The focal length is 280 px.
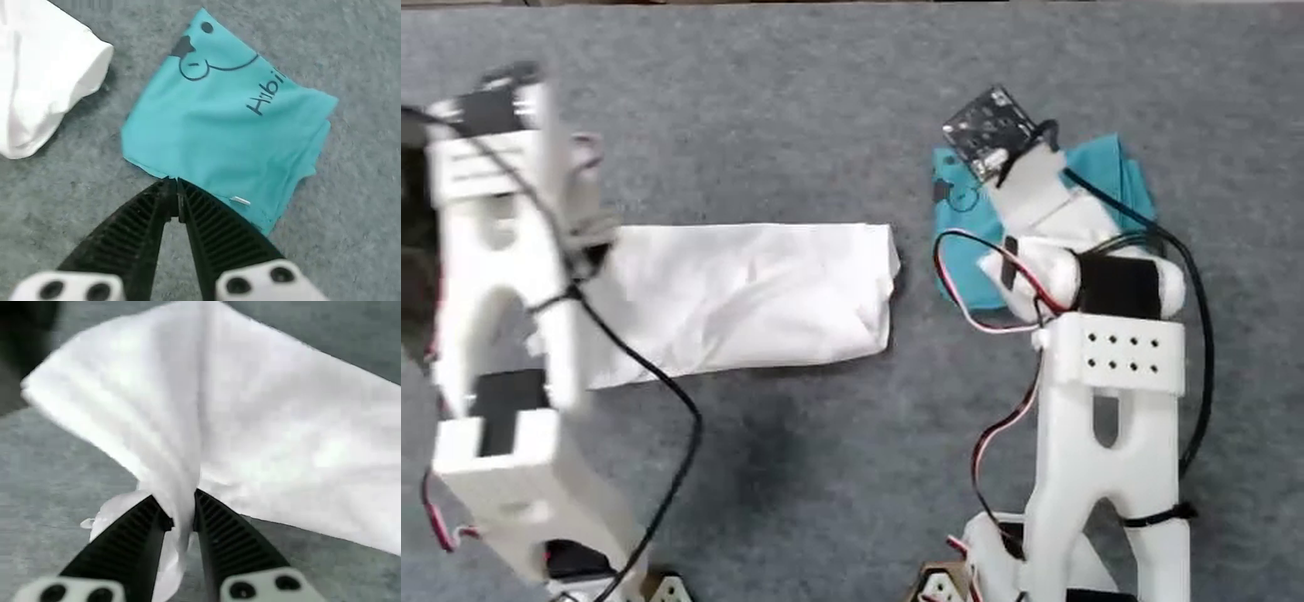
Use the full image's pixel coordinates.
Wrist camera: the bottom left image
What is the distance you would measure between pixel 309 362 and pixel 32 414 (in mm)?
189

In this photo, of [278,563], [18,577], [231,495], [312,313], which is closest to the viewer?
[278,563]

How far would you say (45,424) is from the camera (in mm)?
202

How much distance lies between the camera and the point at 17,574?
264 millimetres

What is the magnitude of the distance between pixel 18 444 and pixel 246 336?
0.578ft

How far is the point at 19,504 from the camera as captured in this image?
0.758ft

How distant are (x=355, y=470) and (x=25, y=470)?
0.244 meters

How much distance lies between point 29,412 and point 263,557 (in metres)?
0.185

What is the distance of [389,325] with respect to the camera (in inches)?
7.10

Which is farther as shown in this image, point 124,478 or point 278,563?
point 124,478

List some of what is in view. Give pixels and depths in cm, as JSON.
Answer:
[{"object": "white shirt", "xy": [283, 446], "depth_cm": 20.0}]

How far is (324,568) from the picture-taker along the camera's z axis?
10.54 inches

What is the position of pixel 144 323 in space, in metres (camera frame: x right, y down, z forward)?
(-0.027, -0.071, 0.164)

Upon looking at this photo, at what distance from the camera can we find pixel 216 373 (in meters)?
0.182

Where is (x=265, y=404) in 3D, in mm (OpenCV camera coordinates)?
(49, -28, 188)

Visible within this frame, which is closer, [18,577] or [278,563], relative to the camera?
[278,563]

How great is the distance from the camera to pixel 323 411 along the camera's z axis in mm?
189

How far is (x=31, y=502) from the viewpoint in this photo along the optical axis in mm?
230
